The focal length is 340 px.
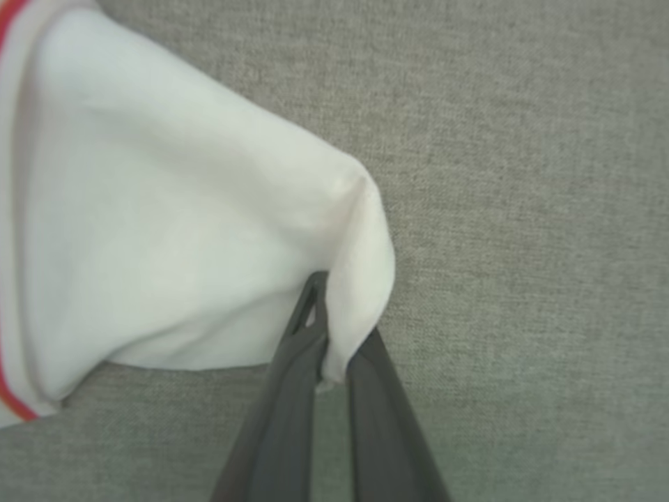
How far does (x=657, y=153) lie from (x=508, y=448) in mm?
104

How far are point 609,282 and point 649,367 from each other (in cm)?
3.4

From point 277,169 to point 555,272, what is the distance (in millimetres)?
87

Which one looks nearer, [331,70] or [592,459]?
[331,70]

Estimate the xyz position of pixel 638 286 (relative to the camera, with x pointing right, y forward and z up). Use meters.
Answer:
(0.096, 0.109, -0.011)

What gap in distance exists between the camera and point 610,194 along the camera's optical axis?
0.106 meters

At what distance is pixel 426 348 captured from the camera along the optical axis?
0.102 metres

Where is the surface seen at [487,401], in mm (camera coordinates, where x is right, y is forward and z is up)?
(47, 106, -46)

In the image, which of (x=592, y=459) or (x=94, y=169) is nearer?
(x=94, y=169)

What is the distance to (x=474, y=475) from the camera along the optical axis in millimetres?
109

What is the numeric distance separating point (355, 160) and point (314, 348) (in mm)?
49

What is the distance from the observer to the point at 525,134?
0.327 ft

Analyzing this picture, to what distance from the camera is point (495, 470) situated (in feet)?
0.357

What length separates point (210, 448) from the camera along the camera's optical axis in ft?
0.322

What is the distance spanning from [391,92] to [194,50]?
0.173 ft

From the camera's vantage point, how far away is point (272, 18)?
0.284 feet

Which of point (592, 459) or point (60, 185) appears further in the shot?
point (592, 459)

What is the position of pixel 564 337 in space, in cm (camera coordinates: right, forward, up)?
(7.1, 10.7, -2.7)

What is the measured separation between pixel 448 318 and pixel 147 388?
0.293ft

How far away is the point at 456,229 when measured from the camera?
3.91 inches

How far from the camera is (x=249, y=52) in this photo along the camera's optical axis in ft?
0.284
